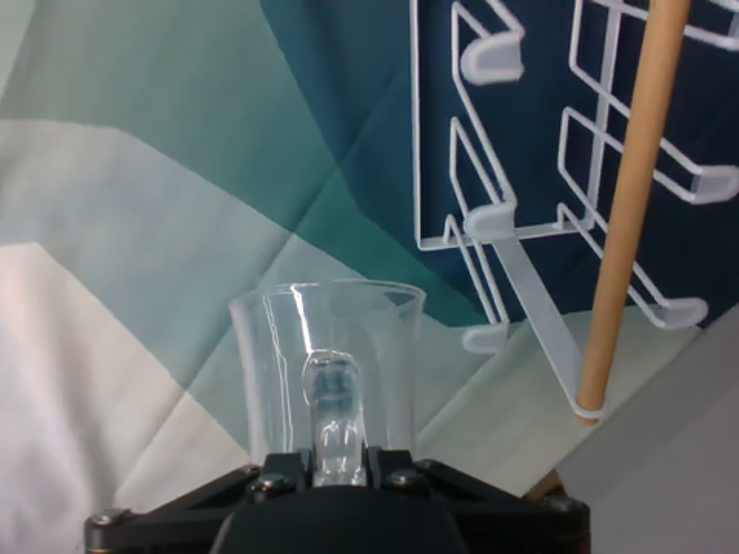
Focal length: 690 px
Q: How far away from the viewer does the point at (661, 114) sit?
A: It's roughly 11.2 inches from the lens.
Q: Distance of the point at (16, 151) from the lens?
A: 17.6 inches from the camera.
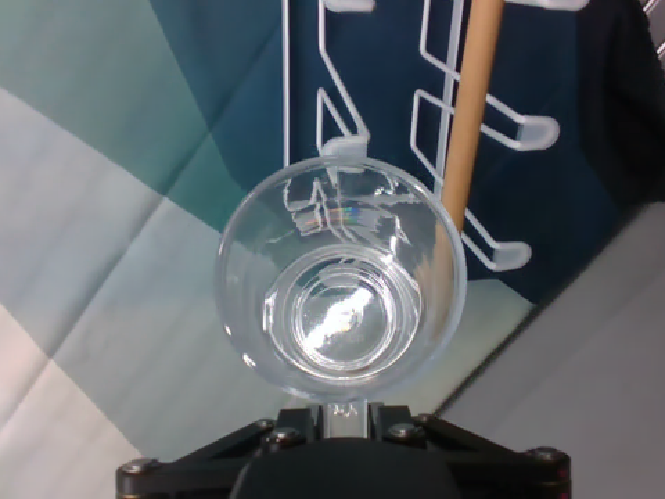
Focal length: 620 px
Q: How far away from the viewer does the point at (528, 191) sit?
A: It's roughly 22.1 inches from the lens.
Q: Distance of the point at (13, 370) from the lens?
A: 21.1 inches from the camera.
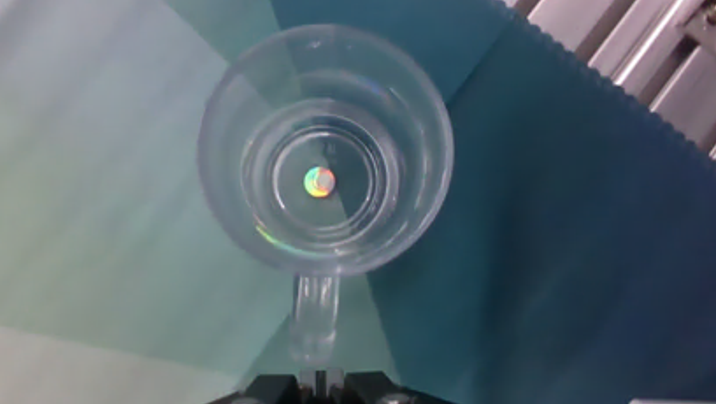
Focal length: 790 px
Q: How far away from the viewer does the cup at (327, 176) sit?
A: It's roughly 16.0 inches from the lens.
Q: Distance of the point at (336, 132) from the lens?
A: 16.0 inches from the camera.
